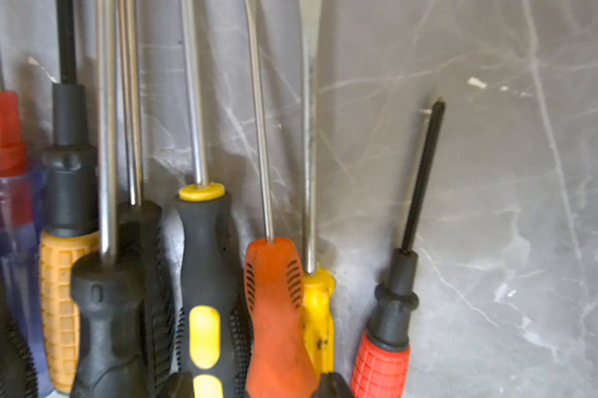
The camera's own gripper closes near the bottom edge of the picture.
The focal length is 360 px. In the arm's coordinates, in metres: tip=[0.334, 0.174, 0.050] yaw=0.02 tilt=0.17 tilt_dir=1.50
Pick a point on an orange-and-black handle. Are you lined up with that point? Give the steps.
Orange-and-black handle: at (280, 364)
Spot straight below the gripper: (248, 327)
Offset right in the image ~ 0.011 m
Offset up in the image ~ -0.009 m
Image right, in the arm's axes = (cos(yaw), sin(yaw)) = (cos(0.02), sin(0.02)) = (1.000, 0.020)
Image up, in the arm's axes = (-sin(yaw), cos(yaw)) = (-0.020, 1.000)
Move = offset right * image right + offset up * image up = 0.011 * (1.000, 0.020) + (-0.009) * (-0.020, 1.000) = (0.011, -0.009) m
Goal = tip + move = (0.334, 0.174) + (0.011, -0.009) = (0.345, 0.165) m
Length of the move = sqrt(0.011**2 + (-0.009)**2) = 0.014 m
Lined up (within 0.02 m)? 0.014 < 0.02, so yes
